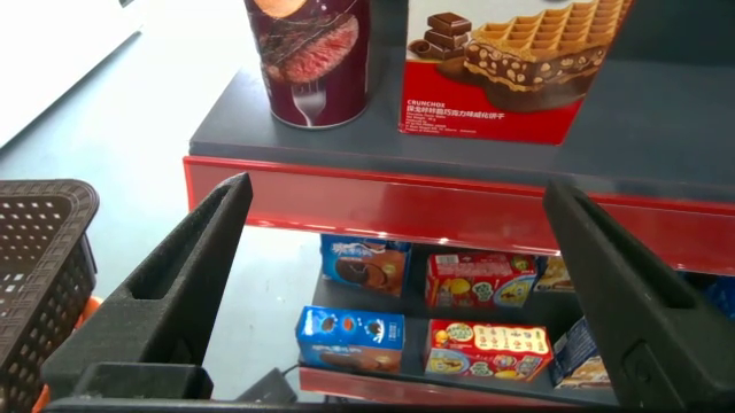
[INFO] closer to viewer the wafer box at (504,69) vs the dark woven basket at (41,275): the wafer box
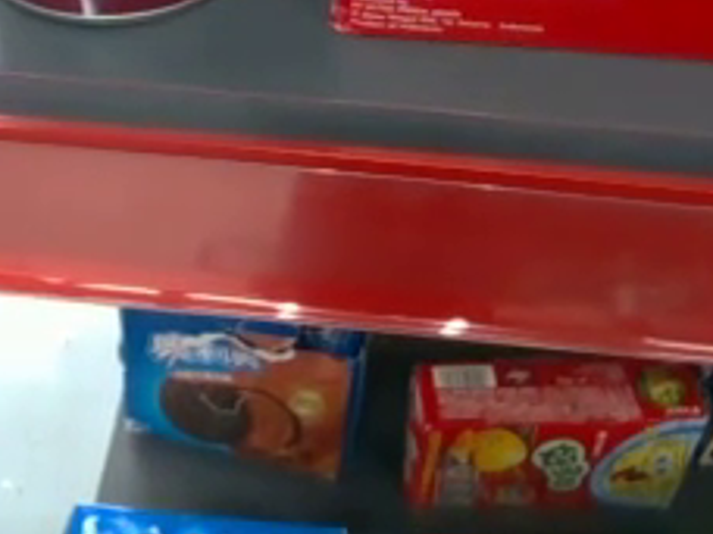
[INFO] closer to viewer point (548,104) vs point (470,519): point (548,104)
